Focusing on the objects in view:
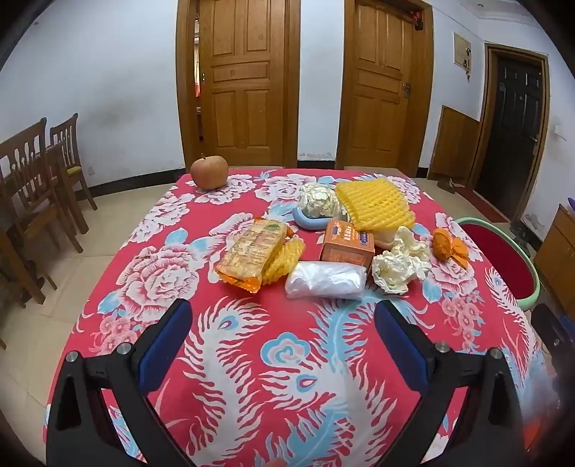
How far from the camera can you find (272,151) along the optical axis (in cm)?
196.6

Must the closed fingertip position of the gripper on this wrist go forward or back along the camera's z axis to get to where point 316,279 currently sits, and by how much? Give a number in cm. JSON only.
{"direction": "forward", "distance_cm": 5.7}

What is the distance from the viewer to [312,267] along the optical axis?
19.4cm

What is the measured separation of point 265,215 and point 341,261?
0.152m

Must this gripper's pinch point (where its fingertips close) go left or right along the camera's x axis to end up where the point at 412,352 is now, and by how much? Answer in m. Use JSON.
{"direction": "right", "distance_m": 0.047}

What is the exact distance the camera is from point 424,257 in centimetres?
20.0

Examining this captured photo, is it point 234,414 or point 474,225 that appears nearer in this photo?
point 234,414

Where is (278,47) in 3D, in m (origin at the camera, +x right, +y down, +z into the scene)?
(-0.055, -1.619, 1.361)

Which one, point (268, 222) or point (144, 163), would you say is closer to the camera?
point (268, 222)

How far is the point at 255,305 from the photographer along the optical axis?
0.193 m

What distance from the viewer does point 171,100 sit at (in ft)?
4.438

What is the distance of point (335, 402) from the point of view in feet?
0.399

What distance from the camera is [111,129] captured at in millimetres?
1346

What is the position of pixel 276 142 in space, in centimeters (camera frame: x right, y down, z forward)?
(-7.9, -88.6, 191.4)

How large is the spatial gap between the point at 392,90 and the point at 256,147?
60.37 inches

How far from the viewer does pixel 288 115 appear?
5.276ft

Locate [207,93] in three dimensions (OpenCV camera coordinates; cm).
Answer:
(-72.1, -133.7, 164.5)

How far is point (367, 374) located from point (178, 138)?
1.967 m

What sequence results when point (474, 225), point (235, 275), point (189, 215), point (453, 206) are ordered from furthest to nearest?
1. point (453, 206)
2. point (474, 225)
3. point (189, 215)
4. point (235, 275)

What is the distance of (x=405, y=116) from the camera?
1871 millimetres

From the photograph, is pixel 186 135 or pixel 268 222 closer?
pixel 268 222

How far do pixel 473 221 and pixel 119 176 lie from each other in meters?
2.468

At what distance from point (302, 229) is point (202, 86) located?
6.785 feet

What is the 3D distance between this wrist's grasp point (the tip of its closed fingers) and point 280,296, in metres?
0.075

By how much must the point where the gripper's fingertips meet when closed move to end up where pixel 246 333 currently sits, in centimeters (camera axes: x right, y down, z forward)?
(-3.2, 4.5, 3.8)

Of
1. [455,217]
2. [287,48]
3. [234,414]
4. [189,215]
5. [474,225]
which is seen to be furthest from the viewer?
[455,217]

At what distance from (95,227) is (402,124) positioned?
3.086 meters
